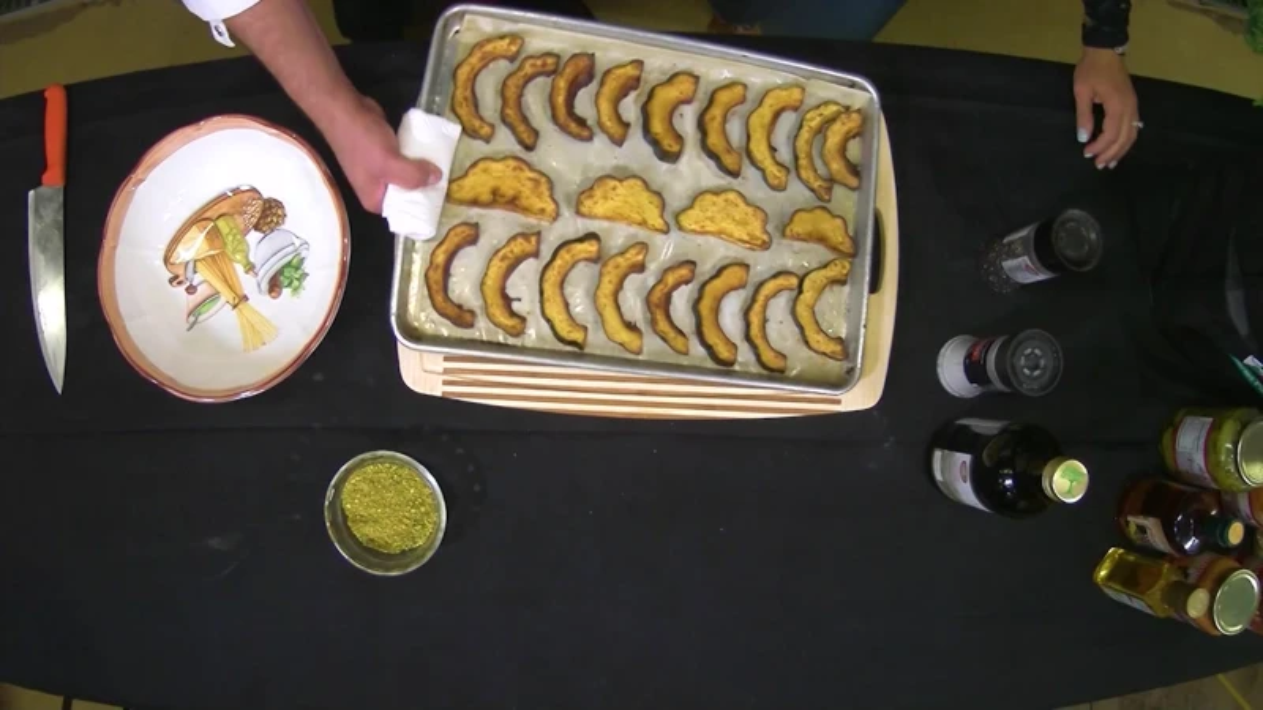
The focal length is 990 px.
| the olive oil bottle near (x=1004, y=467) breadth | 9 cm |
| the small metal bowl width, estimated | 13 cm |
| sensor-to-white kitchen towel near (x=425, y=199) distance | 101 cm |
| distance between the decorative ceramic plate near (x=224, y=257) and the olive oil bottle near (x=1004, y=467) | 83 cm |
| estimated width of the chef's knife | 4 cm |
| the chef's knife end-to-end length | 32 cm |
